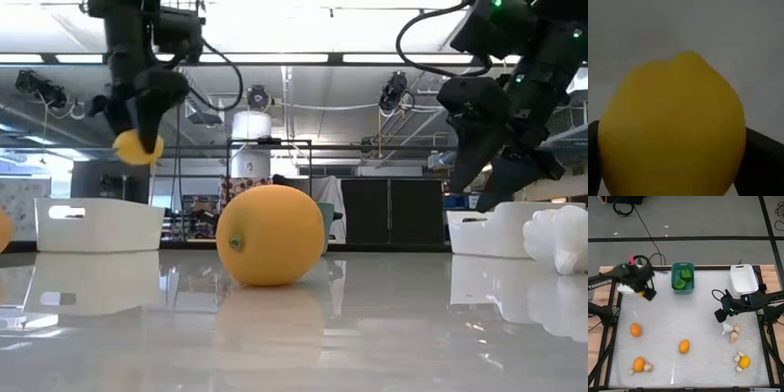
Q: Hey, which is nearer the camera, the spot at pixel (657, 9) or the spot at pixel (733, 128)?
A: the spot at pixel (733, 128)
Q: Estimate the camera's range to the yellow fruit at (671, 138).
A: 7.6 cm
Q: please estimate depth for the spot at pixel (712, 29)
A: 25.7 cm
Q: Estimate depth: the spot at pixel (783, 65).
A: 27.6 cm
Q: Say the depth of the spot at pixel (622, 107).
A: 8.0 cm
